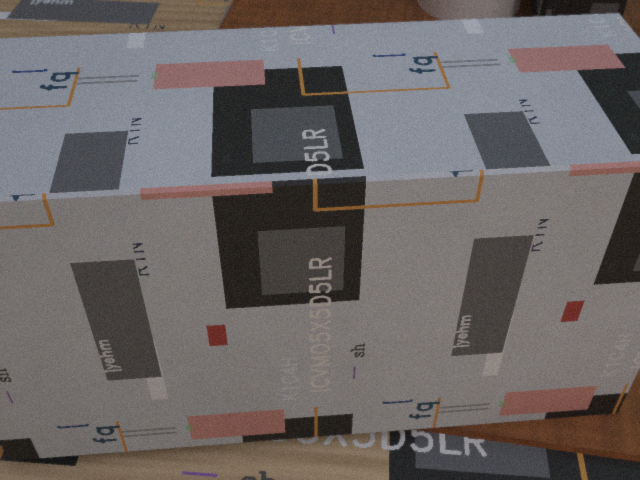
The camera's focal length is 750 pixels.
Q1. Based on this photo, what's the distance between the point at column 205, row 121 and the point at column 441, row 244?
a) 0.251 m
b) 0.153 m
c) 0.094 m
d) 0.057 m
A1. d) 0.057 m

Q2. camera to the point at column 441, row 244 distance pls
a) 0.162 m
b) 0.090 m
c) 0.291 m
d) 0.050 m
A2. a) 0.162 m

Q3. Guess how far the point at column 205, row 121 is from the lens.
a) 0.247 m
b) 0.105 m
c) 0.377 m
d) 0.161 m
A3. d) 0.161 m

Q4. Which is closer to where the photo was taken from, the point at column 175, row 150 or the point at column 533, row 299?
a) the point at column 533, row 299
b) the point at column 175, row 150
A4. b) the point at column 175, row 150

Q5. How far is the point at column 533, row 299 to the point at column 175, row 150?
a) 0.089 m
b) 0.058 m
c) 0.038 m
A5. a) 0.089 m

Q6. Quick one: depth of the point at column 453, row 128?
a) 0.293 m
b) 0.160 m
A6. b) 0.160 m

